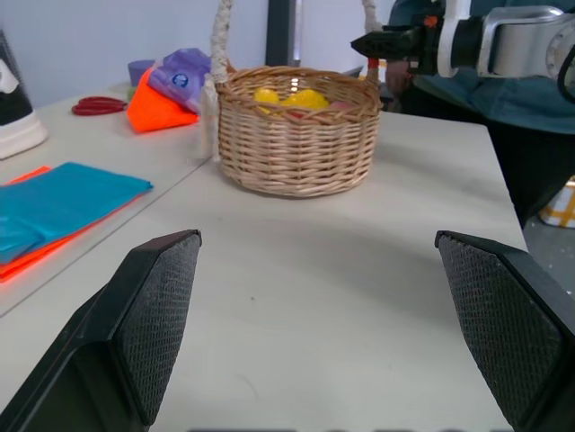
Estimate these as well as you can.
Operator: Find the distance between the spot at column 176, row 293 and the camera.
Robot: 82 mm
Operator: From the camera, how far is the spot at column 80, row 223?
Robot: 319 mm
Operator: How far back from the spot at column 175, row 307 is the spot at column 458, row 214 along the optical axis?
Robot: 313 mm
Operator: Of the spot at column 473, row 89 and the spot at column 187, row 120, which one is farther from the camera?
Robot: the spot at column 473, row 89
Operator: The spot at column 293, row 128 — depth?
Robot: 347 mm
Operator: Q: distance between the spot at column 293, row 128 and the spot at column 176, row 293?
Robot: 287 mm
